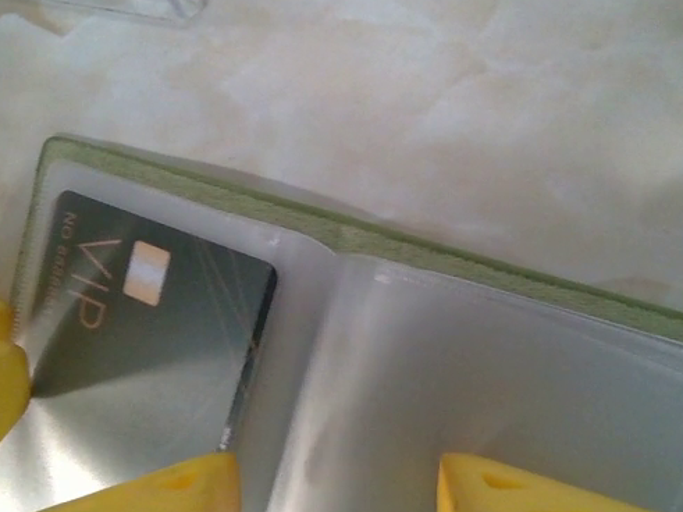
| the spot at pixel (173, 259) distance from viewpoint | 105 mm |
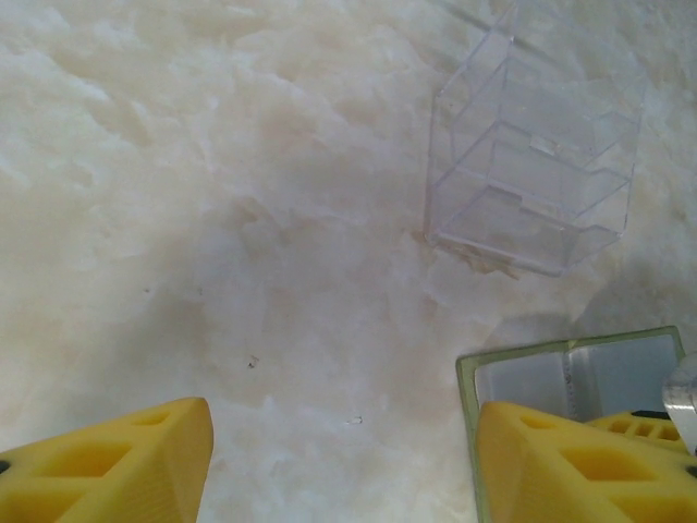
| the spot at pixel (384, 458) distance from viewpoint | 206 mm |
